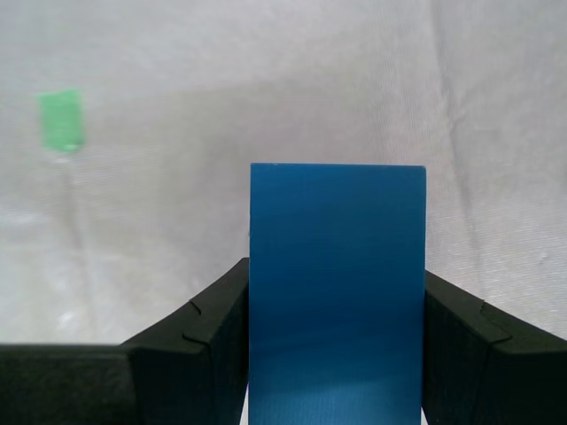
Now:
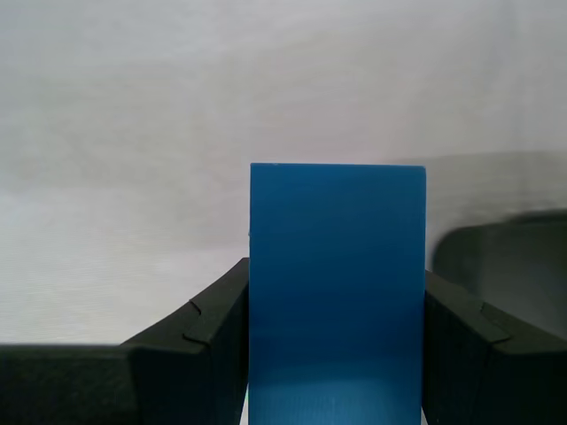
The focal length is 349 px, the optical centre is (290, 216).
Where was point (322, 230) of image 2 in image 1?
moved
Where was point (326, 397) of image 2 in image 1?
moved
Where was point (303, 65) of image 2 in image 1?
[541, 37]
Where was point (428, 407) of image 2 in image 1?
on the gripper
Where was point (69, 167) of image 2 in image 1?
[240, 203]
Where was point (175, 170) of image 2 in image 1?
hidden
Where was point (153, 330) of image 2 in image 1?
on the gripper
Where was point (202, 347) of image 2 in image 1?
on the gripper
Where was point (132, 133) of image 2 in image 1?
[318, 150]
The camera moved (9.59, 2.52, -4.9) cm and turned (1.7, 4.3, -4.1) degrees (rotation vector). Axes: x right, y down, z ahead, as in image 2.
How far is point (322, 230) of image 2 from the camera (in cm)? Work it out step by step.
Match in image 1: it moved, so can't triangulate
Depth by eye ~ 7.7 cm
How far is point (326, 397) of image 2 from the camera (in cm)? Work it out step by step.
Match in image 1: it moved, so can't triangulate
Depth by eye ~ 7.8 cm
